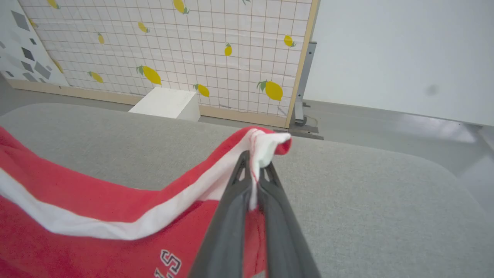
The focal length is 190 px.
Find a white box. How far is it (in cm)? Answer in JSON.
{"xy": [167, 102], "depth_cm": 84.3}
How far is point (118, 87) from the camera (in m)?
0.987
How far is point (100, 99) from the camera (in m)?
1.065
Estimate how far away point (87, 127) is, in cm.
38.9
